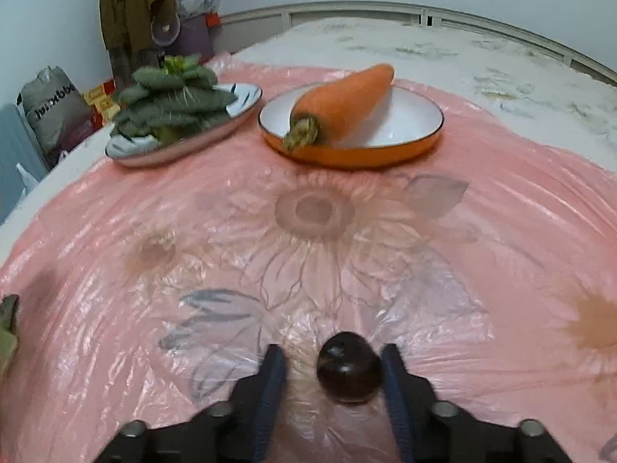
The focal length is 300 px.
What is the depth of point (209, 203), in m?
0.192
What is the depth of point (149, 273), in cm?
15.6
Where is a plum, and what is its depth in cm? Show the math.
Location: (349, 374)
Opposite edges: (325, 341), (372, 398)
Span in pixels = √((372 − 325)² + (398 − 341)²) = 74 px
True span ≈ 2.9 cm
Depth = focal length × true span / span in pixels = 300 × 2.9 / 74 = 11.8 cm
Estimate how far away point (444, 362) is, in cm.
12.2
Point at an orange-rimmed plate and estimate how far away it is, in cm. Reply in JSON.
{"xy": [419, 114], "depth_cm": 24.5}
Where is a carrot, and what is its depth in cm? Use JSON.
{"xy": [341, 100], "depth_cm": 20.6}
